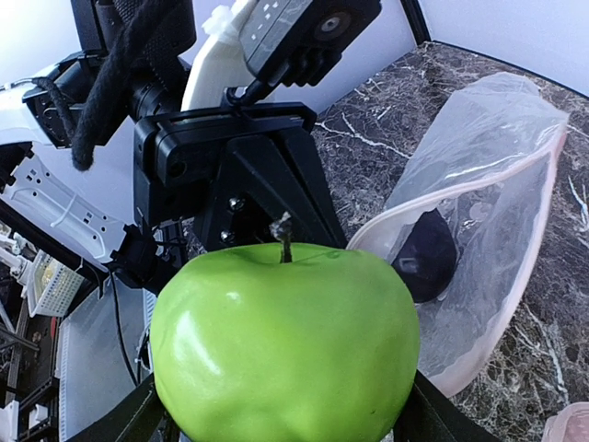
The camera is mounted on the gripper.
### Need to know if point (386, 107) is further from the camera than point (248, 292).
Yes

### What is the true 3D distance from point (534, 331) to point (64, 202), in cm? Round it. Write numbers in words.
Fifty-nine centimetres

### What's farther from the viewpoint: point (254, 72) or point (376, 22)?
Point (376, 22)

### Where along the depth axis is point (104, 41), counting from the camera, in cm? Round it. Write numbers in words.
Fifteen centimetres

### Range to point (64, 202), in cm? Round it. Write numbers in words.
Thirty-seven centimetres

